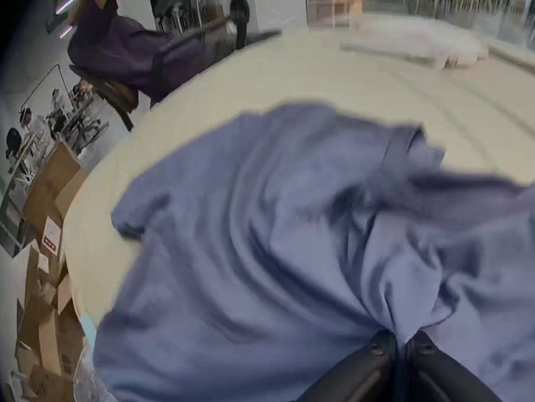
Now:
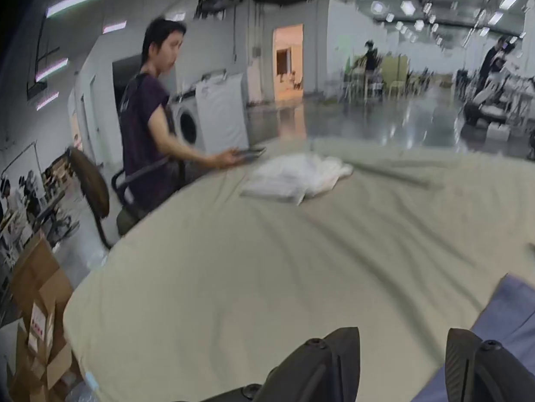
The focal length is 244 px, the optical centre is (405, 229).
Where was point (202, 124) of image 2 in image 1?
[258, 6]
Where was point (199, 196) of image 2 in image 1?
[274, 51]
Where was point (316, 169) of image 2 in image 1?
[450, 37]
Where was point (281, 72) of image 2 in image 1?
out of view
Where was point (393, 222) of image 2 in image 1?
out of view
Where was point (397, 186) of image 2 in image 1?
out of view
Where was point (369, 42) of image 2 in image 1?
out of view
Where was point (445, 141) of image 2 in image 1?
hidden
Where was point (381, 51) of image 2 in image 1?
out of view
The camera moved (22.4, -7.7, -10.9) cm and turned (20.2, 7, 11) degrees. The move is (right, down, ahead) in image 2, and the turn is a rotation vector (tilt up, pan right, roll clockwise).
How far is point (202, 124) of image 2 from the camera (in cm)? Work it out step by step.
Same point in image 1: (258, 6)
Lens distortion: too large to triangulate
Depth by eye ≈ 153.7 cm
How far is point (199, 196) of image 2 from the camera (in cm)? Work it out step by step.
Same point in image 1: (274, 51)
Lens distortion: too large to triangulate
Depth by eye ≈ 56.6 cm
